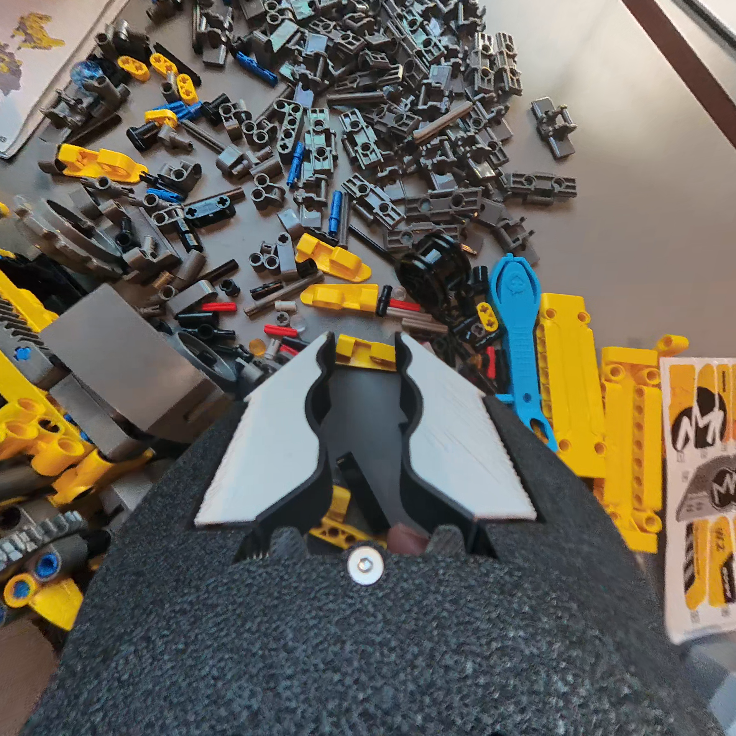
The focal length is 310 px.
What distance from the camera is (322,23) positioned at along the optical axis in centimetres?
17.3

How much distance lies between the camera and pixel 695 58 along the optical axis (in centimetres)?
19.1

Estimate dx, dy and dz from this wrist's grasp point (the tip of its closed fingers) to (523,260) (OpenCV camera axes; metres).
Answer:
(0.081, -0.041, 0.006)

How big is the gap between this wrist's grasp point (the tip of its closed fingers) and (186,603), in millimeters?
120

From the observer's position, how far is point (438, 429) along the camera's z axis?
84mm

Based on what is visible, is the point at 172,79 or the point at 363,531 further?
the point at 172,79

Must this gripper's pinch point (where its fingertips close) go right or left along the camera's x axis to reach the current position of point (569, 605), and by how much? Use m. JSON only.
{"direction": "right", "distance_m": 0.032}

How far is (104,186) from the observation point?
0.502 feet

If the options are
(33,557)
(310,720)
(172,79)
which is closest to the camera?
(310,720)

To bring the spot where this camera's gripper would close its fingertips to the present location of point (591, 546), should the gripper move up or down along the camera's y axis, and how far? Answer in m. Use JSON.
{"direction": "down", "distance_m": 0.048}

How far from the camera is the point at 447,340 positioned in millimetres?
155

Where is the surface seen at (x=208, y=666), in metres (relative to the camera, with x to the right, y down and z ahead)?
(-0.021, 0.040, 0.041)

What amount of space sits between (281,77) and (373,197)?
9.2 centimetres

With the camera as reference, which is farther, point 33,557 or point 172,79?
point 172,79

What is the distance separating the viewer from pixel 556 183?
168 mm

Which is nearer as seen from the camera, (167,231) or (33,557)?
(33,557)

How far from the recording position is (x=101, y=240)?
0.463 feet

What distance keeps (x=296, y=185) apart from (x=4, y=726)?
0.268m

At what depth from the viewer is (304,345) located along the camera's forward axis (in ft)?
0.491

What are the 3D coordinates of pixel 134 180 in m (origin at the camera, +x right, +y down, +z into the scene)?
(-0.121, -0.097, 0.160)

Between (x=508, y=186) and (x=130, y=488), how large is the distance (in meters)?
0.213

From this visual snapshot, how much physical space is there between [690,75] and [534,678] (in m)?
0.319

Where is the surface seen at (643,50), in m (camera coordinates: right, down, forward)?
(0.170, -0.196, 0.190)

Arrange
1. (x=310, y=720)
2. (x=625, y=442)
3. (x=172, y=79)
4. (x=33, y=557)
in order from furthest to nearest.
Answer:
(x=172, y=79)
(x=625, y=442)
(x=33, y=557)
(x=310, y=720)

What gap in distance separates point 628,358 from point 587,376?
0.019 m

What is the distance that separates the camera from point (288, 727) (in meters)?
0.037

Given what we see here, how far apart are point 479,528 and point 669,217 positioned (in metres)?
0.221
